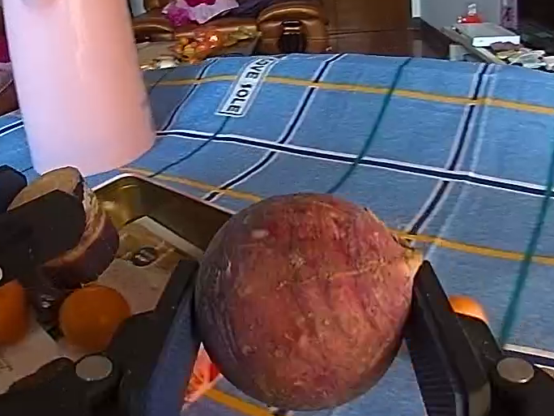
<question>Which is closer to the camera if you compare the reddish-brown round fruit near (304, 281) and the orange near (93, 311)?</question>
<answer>Should be the reddish-brown round fruit.</answer>
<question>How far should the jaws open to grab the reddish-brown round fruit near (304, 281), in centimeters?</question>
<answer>It's about 4.4 centimeters across.</answer>
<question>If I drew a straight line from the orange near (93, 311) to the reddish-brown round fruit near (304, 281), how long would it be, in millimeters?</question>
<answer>About 177 millimeters, straight-line.</answer>
